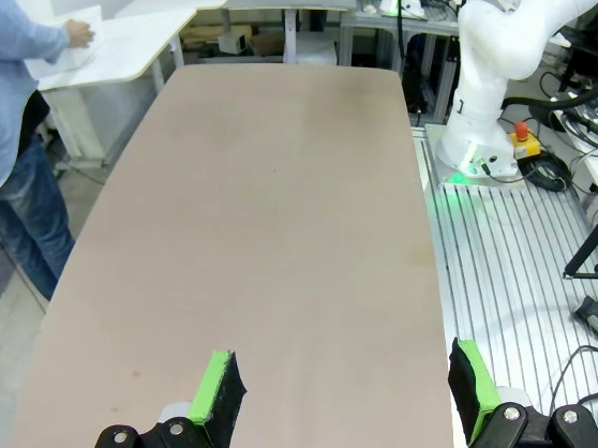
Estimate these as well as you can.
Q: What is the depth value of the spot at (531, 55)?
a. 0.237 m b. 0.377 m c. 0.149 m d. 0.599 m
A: d
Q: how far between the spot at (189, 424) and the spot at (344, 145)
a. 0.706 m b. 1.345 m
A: a
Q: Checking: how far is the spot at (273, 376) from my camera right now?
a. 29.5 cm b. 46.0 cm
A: b
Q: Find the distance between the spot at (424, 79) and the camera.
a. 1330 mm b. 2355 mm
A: b
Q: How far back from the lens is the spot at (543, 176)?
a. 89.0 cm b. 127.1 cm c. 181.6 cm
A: a
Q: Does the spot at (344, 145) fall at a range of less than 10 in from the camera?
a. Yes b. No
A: b
